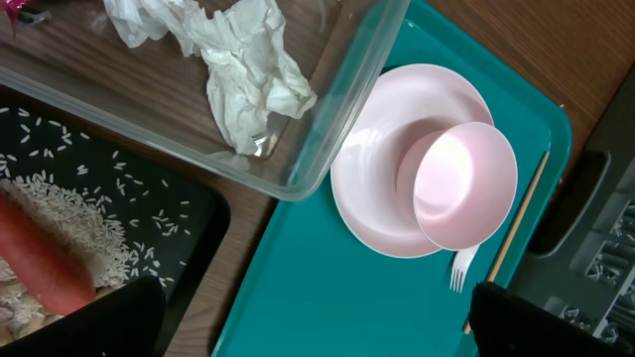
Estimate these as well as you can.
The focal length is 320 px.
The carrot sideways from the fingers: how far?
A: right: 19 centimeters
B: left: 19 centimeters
B: left: 19 centimeters
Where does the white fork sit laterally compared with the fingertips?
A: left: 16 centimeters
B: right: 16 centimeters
B: right: 16 centimeters
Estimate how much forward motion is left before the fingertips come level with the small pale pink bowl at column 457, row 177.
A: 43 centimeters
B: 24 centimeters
B: 24 centimeters
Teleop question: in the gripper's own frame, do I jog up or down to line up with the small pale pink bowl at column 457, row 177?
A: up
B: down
B: down
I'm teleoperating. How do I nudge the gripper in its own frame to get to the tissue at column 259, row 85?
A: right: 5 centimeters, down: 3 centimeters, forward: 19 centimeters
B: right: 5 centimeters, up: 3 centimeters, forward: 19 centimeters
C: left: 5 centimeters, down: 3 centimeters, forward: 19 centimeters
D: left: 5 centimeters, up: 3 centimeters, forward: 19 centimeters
D: left: 5 centimeters, up: 3 centimeters, forward: 19 centimeters
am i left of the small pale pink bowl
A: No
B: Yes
B: Yes
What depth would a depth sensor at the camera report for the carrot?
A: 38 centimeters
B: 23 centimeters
B: 23 centimeters
